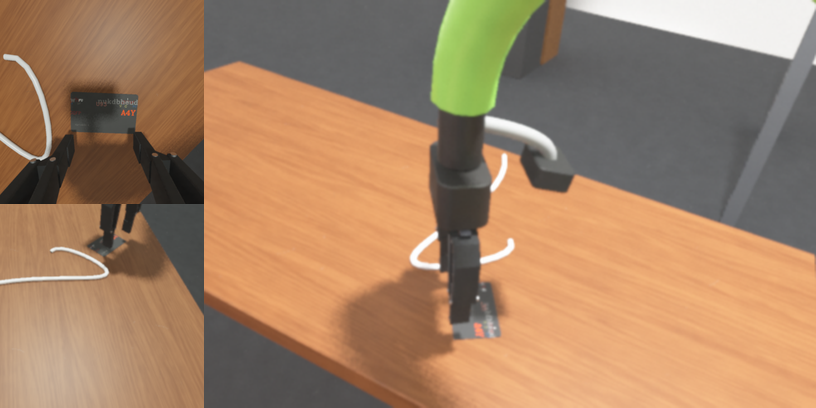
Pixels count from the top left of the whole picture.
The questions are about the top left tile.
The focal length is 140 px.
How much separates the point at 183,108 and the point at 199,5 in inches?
4.79

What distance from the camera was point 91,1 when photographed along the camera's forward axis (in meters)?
0.161

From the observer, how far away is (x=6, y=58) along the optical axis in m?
0.169

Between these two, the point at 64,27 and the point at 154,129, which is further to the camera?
the point at 154,129

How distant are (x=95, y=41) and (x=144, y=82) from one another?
0.253 feet

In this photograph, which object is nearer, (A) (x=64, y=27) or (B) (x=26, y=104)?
(A) (x=64, y=27)

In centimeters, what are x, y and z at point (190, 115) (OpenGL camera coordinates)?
(11.8, -1.8, -18.7)

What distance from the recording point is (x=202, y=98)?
0.182 m

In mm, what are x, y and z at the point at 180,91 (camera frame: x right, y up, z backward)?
(100, 14, -181)

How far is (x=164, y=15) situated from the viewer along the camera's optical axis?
6.40 inches

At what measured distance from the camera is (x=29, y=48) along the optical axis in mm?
173

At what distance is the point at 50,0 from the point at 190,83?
193mm

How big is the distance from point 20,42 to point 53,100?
77 millimetres

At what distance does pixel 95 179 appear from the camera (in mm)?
210

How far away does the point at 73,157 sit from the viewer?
7.98 inches

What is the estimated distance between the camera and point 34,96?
185 millimetres

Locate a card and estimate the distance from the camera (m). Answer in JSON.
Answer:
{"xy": [103, 112], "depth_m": 0.187}
